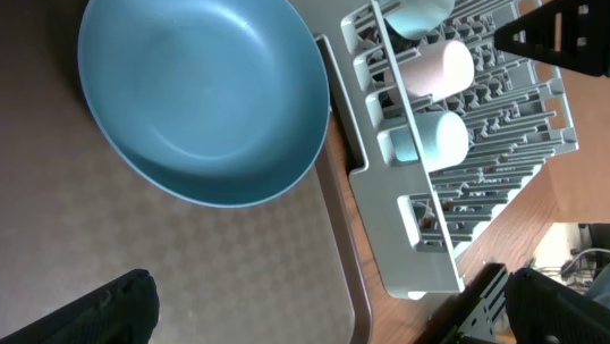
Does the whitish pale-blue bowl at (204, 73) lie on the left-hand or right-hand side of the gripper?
left

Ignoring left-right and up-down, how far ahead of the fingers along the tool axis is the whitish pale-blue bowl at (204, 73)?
about 25.1 centimeters

